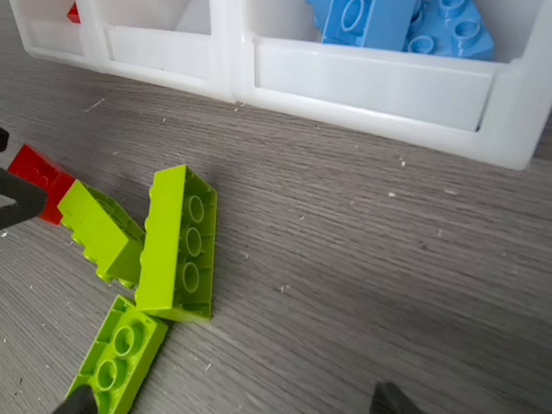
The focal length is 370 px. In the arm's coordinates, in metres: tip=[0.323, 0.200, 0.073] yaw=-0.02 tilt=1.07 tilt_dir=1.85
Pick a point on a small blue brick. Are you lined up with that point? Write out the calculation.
Small blue brick: pixel (449, 32)
Where the gripper would land if lowered vertically: (307, 406)
Offset right in the image ~ 0.083 m
Offset up in the image ~ 0.122 m
Image right, in the arm's axes = (cos(yaw), sin(yaw)) = (cos(-0.02), sin(-0.02)) = (1.000, -0.020)
Image up, in the arm's axes = (-sin(yaw), cos(yaw)) = (0.020, 1.000)
Move = offset right * image right + offset up * image up = 0.083 * (1.000, -0.020) + 0.122 * (0.020, 1.000) = (0.085, 0.120) m
Goal = tip + move = (0.323, 0.200) + (0.085, 0.120) = (0.408, 0.320) m
Length of the move = sqrt(0.085**2 + 0.120**2) = 0.147 m
Lined up (within 0.02 m)? 0.147 >= 0.02, so no
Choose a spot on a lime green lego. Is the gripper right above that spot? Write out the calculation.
Lime green lego: pixel (131, 336)
Where the gripper would land if lowered vertically: (307, 406)
Offset right in the image ~ -0.080 m
Offset up in the image ~ 0.029 m
Image right, in the arm's axes = (cos(yaw), sin(yaw)) = (cos(-0.02), sin(-0.02)) = (1.000, -0.020)
Image up, in the arm's axes = (-sin(yaw), cos(yaw)) = (0.020, 1.000)
Move = offset right * image right + offset up * image up = -0.080 * (1.000, -0.020) + 0.029 * (0.020, 1.000) = (-0.079, 0.031) m
Goal = tip + move = (0.323, 0.200) + (-0.079, 0.031) = (0.244, 0.231) m
Length of the move = sqrt((-0.079)**2 + 0.031**2) = 0.085 m
Lined up (within 0.02 m)? 0.085 >= 0.02, so no
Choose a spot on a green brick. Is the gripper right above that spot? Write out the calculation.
Green brick: pixel (174, 293)
Where the gripper would land if lowered vertically: (307, 406)
Offset right in the image ~ -0.042 m
Offset up in the image ~ 0.039 m
Image right, in the arm's axes = (cos(yaw), sin(yaw)) = (cos(-0.02), sin(-0.02)) = (1.000, -0.020)
Image up, in the arm's axes = (-sin(yaw), cos(yaw)) = (0.020, 1.000)
Move = offset right * image right + offset up * image up = -0.042 * (1.000, -0.020) + 0.039 * (0.020, 1.000) = (-0.041, 0.040) m
Goal = tip + move = (0.323, 0.200) + (-0.041, 0.040) = (0.282, 0.240) m
Length of the move = sqrt((-0.041)**2 + 0.040**2) = 0.057 m
Lined up (within 0.02 m)? 0.057 >= 0.02, so no
